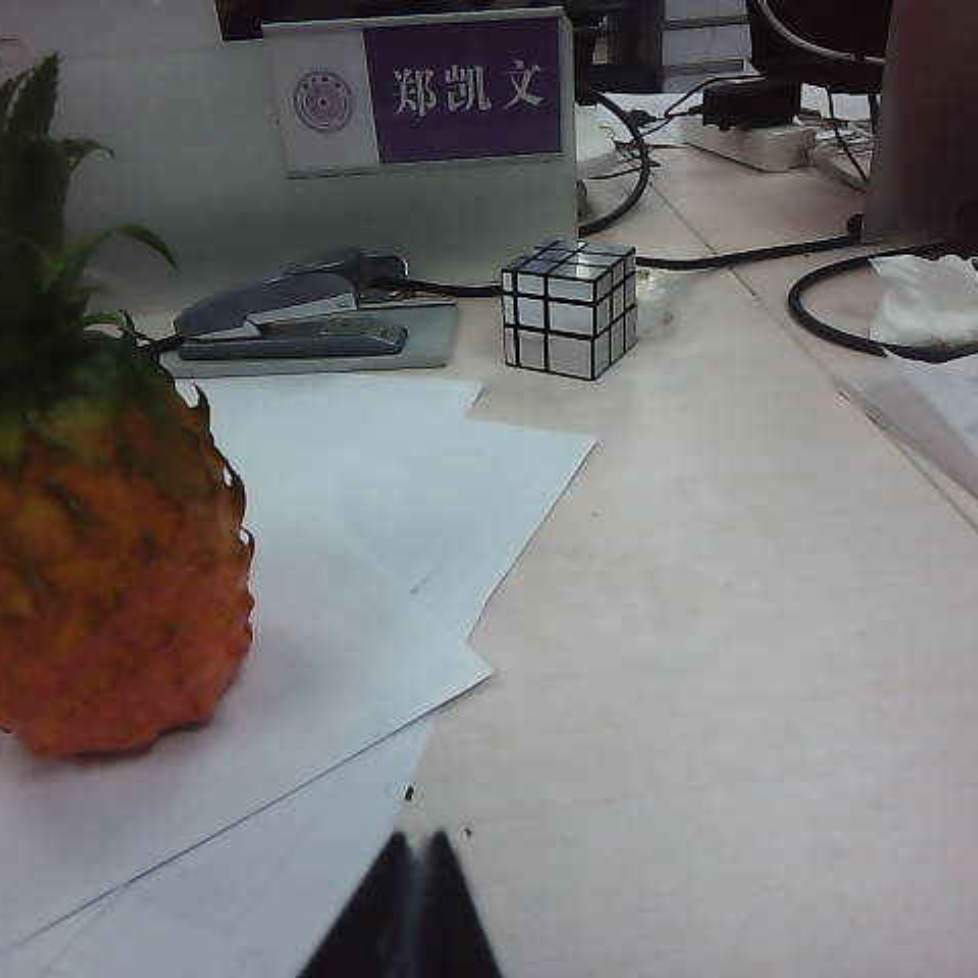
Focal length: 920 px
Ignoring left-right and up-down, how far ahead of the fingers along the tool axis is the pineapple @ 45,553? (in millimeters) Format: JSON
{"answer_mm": 136}
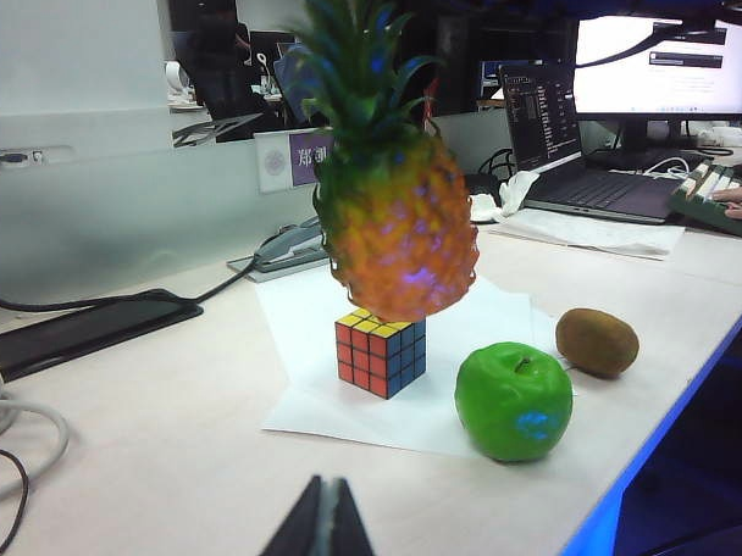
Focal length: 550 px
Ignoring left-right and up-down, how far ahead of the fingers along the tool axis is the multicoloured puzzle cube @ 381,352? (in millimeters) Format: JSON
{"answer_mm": 291}
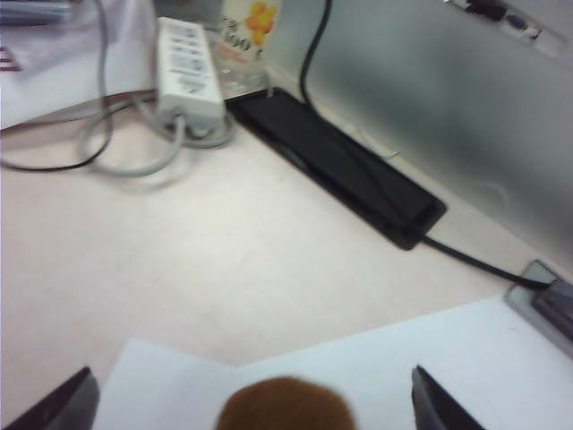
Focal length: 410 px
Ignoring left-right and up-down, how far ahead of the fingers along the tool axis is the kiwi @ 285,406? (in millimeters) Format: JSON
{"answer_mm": 28}
